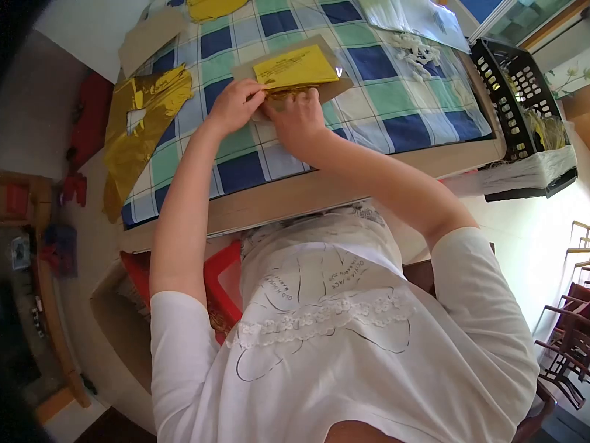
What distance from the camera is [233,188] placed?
363 millimetres

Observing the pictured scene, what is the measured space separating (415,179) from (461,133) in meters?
0.234

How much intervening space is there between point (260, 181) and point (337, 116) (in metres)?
0.170

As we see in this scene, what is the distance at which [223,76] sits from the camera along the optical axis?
1.191 ft

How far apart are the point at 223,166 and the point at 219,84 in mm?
175

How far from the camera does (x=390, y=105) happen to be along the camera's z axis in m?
0.339

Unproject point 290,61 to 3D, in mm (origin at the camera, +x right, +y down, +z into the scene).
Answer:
(-18, -293, 341)

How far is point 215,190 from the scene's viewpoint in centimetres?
36.4

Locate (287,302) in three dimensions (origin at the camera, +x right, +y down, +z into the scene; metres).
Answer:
(-0.011, 0.103, 0.276)

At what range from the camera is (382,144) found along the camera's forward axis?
0.338 meters

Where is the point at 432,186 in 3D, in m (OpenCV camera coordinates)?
(0.160, -0.042, 0.229)

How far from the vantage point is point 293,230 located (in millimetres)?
467

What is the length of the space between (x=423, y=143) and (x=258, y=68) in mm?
337

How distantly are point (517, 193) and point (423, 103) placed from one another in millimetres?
388

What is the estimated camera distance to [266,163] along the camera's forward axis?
1.160 feet

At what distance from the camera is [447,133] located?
1.058 feet

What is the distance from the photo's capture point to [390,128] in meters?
0.342

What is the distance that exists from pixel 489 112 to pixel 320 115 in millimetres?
418
